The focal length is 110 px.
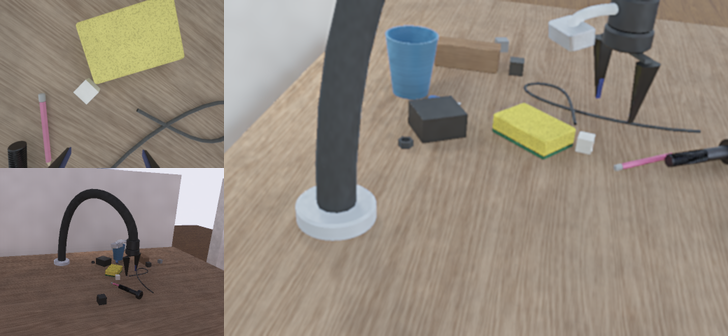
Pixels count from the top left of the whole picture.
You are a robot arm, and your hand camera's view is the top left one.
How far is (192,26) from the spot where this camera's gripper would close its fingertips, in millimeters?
186

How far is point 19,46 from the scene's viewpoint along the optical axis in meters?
0.146

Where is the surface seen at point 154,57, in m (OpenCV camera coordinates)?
(0.046, -0.029, 0.121)

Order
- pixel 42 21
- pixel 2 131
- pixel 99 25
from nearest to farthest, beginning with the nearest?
pixel 99 25, pixel 42 21, pixel 2 131

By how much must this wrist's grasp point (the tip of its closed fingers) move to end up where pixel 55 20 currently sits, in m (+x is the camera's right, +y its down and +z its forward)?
(-0.066, -0.155, 0.017)

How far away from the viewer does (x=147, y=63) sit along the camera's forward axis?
12.2cm

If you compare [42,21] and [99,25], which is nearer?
[99,25]

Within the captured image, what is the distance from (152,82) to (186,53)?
0.057 meters

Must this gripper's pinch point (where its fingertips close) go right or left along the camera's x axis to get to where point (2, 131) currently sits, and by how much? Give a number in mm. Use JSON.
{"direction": "left", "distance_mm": 155}

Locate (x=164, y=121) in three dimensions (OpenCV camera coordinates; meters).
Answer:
(0.076, 0.055, 0.165)

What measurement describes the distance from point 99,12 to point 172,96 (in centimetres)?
14.9

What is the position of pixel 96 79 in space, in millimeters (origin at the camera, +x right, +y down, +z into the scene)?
(-17, -5, 124)

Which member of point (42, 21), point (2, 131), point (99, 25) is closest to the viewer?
point (99, 25)

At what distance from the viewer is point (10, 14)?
0.140m

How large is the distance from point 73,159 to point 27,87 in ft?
0.412

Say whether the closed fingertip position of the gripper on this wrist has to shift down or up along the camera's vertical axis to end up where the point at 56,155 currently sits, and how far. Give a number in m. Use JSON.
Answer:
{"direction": "down", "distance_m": 0.035}

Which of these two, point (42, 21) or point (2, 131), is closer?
point (42, 21)

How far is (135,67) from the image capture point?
0.400 feet

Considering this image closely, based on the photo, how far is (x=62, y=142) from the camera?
16.9 cm

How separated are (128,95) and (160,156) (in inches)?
4.35

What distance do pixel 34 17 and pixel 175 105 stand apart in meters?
0.222

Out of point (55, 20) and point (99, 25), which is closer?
point (99, 25)

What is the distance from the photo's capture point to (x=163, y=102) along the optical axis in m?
0.160

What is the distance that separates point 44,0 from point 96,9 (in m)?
0.064

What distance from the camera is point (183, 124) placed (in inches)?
6.54

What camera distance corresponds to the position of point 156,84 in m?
0.156

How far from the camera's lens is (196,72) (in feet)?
0.505
